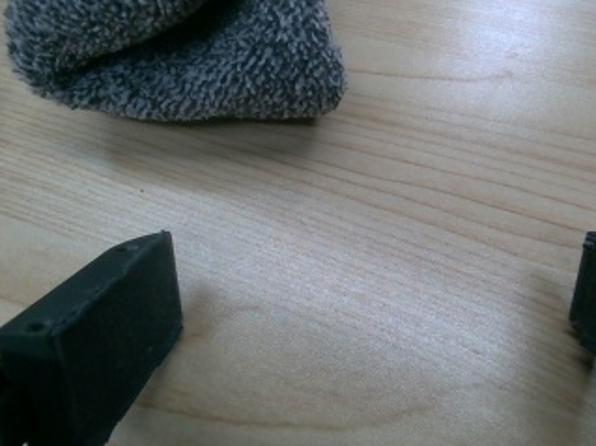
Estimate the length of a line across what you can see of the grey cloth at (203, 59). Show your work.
Real span ≈ 8.1 cm
Edge pixels: (10, 59), (340, 59)
Span in the image = 340 − 10 = 330 px
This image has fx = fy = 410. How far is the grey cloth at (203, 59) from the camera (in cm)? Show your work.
Distance = focal length × real span / span in the image = 410 × 8.1 / 330 = 10.1 cm
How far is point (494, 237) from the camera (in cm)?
10.6
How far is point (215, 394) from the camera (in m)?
0.09
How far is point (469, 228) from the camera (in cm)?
10.8
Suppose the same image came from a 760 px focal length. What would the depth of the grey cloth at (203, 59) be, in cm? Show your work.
Distance = focal length × real span / span in the image = 760 × 8.1 / 330 = 18.7 cm
